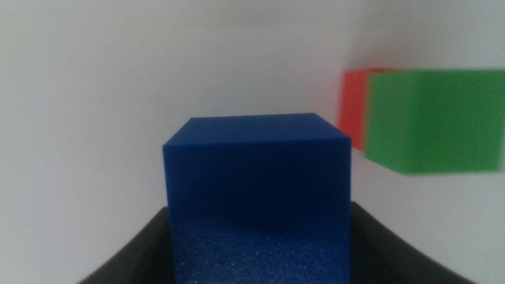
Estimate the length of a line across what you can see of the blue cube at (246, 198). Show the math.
Real size ≈ 5.2 cm
Edge pixels: (167, 198), (349, 198)
Apparent size = 349 - 167 = 182 px
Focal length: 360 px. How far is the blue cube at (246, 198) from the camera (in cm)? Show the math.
Distance from the camera = focal length × real size / apparent size = 360 × 5.2 / 182 = 10.3 cm
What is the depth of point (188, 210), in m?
0.099
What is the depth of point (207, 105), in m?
0.247
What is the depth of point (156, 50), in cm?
24.0
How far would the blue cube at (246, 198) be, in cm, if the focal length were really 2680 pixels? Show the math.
Distance from the camera = focal length × real size / apparent size = 2680 × 5.2 / 182 = 76.6 cm
